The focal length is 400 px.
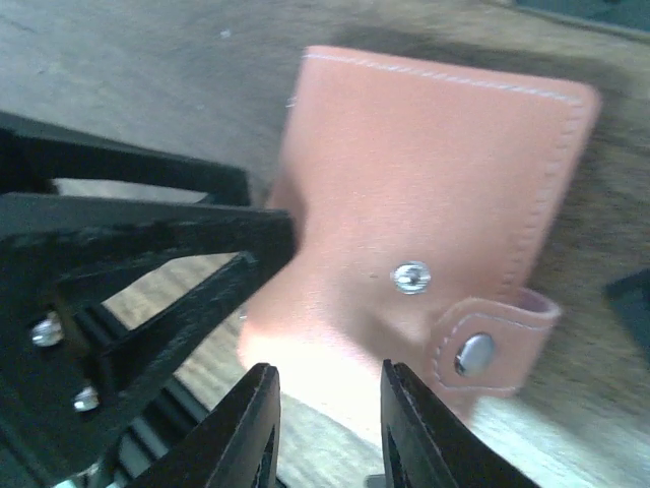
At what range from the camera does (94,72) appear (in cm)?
19.9

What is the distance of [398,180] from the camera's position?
10.2 centimetres

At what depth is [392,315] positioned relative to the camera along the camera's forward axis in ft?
0.353

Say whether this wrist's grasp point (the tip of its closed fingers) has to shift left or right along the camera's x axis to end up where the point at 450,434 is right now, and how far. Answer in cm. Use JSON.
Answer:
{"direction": "right", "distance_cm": 1.8}

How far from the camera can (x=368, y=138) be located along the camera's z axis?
0.105m

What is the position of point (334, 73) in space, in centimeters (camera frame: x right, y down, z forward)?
(0.3, -4.7, 10.9)

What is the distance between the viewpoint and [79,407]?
8.7 cm

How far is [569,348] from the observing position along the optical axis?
100mm

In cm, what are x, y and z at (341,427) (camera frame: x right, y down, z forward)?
(0.7, 6.6, 14.2)

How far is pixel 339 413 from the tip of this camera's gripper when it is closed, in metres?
0.033

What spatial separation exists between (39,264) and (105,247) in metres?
0.011

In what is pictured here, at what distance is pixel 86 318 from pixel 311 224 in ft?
0.613

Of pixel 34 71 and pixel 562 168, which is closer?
pixel 562 168

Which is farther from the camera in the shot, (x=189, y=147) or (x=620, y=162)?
(x=189, y=147)

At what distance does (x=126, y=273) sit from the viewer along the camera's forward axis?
0.135 m

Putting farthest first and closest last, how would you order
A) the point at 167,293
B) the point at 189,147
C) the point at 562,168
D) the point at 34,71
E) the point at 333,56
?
1. the point at 34,71
2. the point at 167,293
3. the point at 189,147
4. the point at 333,56
5. the point at 562,168

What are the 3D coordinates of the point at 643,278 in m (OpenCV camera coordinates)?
(0.074, 0.008, 0.091)

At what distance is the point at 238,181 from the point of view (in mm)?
139

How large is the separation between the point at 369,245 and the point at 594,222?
0.055m

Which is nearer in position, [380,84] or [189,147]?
[380,84]

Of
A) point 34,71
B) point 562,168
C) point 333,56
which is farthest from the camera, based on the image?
point 34,71

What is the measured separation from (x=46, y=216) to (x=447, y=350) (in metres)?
0.089

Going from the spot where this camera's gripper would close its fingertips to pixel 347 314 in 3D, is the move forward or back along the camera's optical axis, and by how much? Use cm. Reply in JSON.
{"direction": "forward", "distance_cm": 1.9}

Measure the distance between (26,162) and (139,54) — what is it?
96 mm

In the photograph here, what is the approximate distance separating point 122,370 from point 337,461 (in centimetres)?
8.8

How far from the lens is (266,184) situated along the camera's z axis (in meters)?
0.148

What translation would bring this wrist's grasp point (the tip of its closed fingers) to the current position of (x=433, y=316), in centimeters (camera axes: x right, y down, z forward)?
(2.7, -1.6, 0.7)
